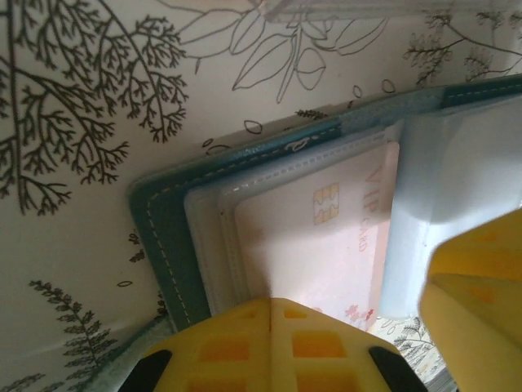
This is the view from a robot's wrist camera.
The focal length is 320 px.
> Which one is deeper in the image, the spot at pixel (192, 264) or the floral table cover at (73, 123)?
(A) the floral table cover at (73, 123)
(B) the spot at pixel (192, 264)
(B)
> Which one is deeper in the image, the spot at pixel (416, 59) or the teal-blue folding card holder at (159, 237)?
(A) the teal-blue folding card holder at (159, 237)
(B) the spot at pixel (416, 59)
(B)
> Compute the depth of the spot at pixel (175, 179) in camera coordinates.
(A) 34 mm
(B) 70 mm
(B)
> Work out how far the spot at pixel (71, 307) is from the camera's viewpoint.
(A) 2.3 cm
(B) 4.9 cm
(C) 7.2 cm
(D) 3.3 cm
(C)
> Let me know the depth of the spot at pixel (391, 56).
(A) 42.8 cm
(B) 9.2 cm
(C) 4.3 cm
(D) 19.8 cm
(B)
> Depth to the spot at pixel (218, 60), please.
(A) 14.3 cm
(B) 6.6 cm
(B)
